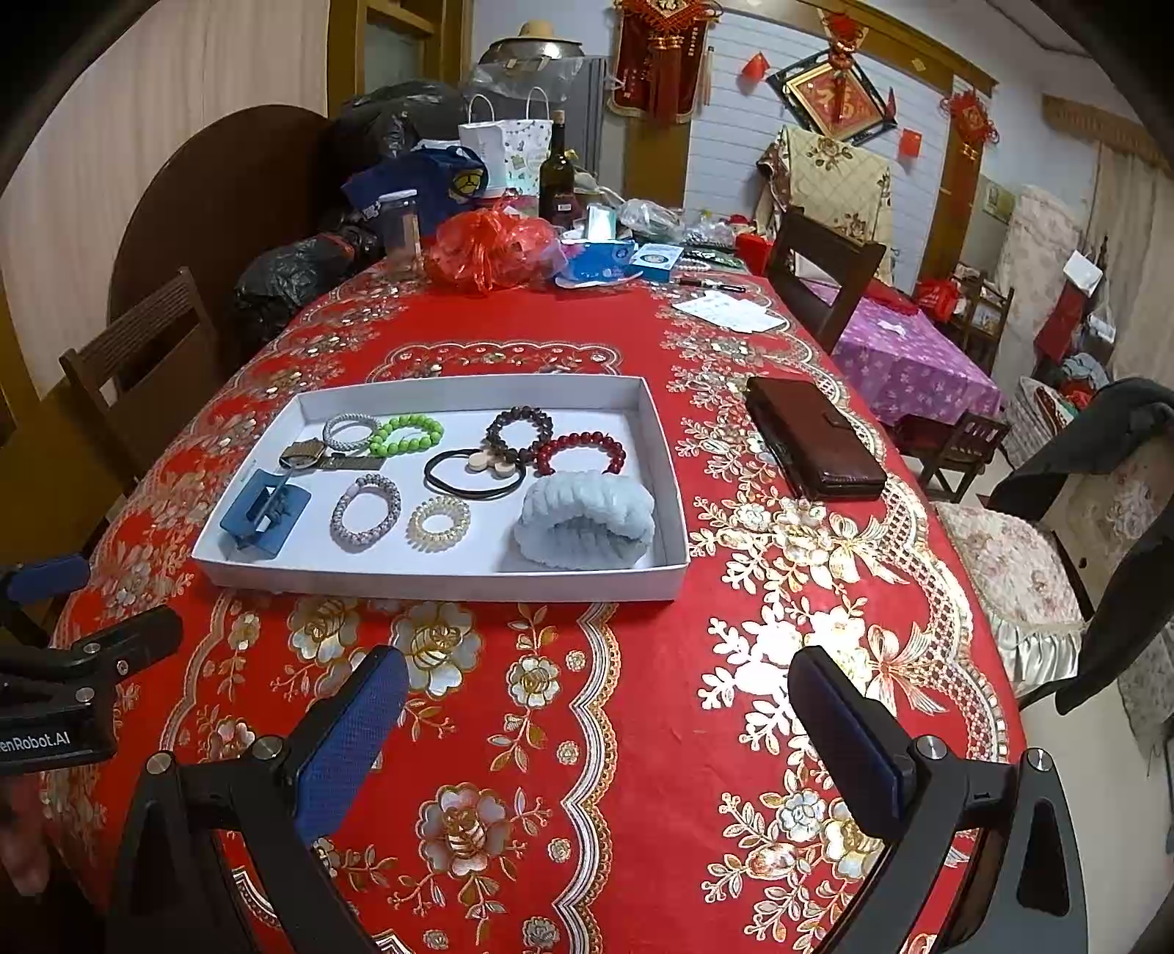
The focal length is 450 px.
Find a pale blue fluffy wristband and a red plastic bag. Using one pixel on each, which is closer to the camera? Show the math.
Pale blue fluffy wristband: pixel (585, 519), depth ~ 25.9 cm
Red plastic bag: pixel (487, 247), depth ~ 60.4 cm
Compare the depths: 25.9 < 60.4
Closer: pale blue fluffy wristband
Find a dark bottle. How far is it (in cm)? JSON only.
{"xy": [557, 175], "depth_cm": 74.1}
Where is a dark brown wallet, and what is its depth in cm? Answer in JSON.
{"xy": [815, 438], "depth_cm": 35.6}
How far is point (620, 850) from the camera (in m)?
0.166
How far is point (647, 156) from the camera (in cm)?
195.3
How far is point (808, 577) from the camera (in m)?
0.279
